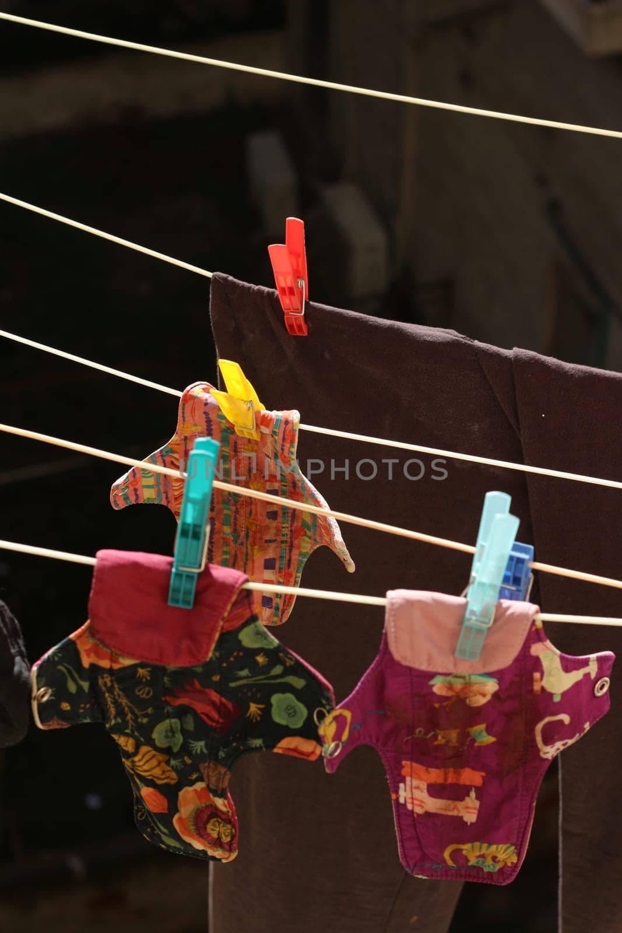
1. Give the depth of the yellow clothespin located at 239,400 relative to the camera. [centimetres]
88.6 centimetres
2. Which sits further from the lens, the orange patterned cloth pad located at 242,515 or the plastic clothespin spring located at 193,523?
The orange patterned cloth pad
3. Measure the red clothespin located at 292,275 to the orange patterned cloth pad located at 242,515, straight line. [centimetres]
14.0 centimetres
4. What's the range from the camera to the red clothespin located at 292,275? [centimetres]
90.3 centimetres
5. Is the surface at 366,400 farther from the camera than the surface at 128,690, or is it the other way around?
The surface at 366,400
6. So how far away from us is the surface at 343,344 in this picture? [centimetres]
93.8 centimetres
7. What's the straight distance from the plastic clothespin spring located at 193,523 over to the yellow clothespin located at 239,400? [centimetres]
14.0 centimetres
